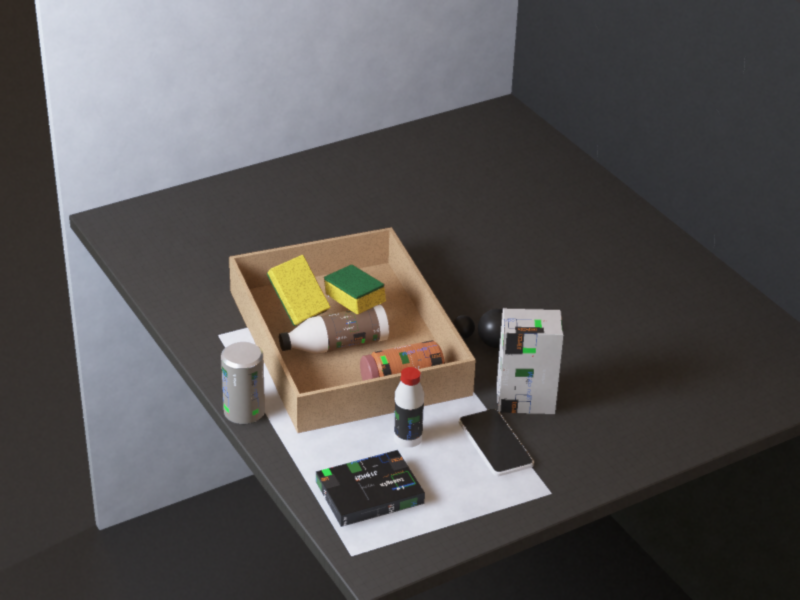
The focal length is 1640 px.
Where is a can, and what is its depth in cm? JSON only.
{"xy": [243, 382], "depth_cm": 255.4}
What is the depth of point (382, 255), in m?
2.96
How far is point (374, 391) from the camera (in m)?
2.60
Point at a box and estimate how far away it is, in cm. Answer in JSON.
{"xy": [529, 361], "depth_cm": 258.6}
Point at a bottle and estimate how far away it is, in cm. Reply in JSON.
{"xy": [337, 331], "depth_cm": 272.5}
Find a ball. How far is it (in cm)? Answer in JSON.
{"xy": [464, 326], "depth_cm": 277.9}
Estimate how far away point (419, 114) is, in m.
3.39
